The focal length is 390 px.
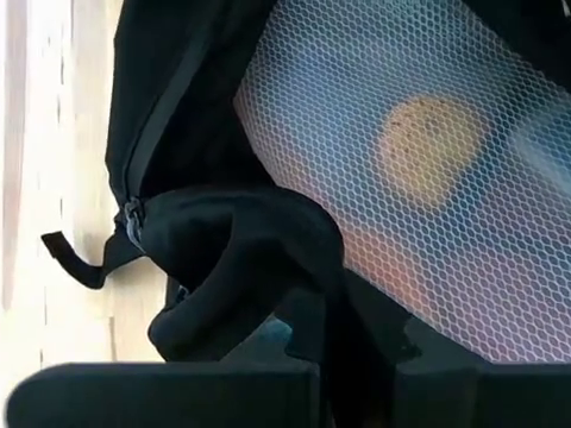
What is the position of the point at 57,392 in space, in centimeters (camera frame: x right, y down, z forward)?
(-2.1, 1.6, 3.5)

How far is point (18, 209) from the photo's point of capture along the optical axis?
14.81 inches

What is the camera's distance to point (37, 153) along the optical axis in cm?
37.6

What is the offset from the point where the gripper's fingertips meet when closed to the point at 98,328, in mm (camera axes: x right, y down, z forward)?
(-173, 78, 222)

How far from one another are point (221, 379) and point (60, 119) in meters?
0.409

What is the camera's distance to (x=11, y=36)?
40.6 centimetres

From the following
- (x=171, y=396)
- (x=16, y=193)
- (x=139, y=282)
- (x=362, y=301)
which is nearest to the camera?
(x=171, y=396)

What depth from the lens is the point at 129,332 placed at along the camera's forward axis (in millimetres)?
320

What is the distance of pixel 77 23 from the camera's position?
37.7cm

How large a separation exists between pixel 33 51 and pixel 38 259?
0.210m

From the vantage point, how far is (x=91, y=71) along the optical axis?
1.195 feet

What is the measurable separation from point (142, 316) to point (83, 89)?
0.716 feet

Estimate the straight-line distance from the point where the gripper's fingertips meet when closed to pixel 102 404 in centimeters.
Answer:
8.0

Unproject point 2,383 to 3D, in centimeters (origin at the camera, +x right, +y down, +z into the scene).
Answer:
(-26.1, 15.7, 35.9)

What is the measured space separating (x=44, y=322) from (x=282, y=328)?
0.365 metres

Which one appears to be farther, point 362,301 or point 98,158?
point 98,158

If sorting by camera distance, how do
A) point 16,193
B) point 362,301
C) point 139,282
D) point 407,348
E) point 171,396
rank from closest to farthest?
point 171,396 < point 407,348 < point 362,301 < point 139,282 < point 16,193

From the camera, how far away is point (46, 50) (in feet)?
1.267

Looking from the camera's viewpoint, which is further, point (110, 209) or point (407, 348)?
point (110, 209)

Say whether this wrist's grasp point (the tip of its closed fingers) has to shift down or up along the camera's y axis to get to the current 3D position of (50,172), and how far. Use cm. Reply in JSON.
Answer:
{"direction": "up", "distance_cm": 5.9}

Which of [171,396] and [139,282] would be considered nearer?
[171,396]

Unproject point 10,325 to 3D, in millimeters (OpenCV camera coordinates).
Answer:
(-258, 104, 364)

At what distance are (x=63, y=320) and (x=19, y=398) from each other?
36.2cm

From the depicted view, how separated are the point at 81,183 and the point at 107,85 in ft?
0.305

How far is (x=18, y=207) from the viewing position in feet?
1.235

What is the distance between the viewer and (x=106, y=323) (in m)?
0.329

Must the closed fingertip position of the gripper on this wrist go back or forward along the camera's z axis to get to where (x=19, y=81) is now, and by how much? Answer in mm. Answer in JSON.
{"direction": "forward", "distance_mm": 285}
